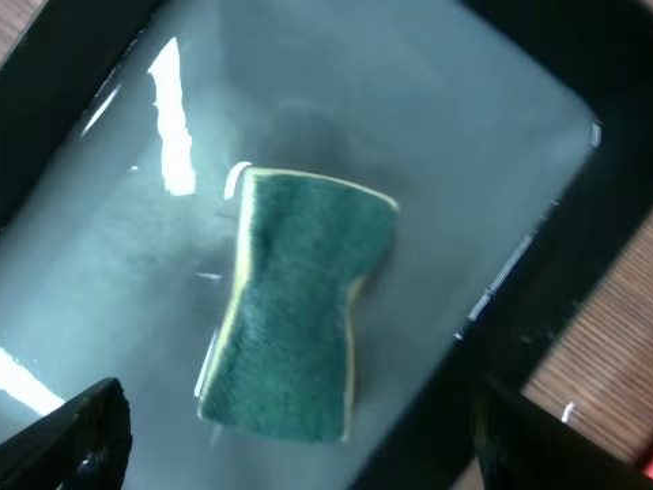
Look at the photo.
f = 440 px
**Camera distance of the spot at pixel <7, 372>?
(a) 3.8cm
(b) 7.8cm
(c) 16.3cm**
c

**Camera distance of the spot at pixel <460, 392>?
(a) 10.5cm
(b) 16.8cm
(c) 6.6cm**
b

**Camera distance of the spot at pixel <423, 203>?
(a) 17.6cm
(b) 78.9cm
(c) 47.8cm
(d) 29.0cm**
a

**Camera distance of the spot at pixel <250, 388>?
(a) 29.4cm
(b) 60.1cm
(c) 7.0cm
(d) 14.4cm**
d

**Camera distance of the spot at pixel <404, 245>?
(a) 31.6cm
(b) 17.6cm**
b

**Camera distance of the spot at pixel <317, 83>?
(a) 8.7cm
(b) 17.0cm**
b

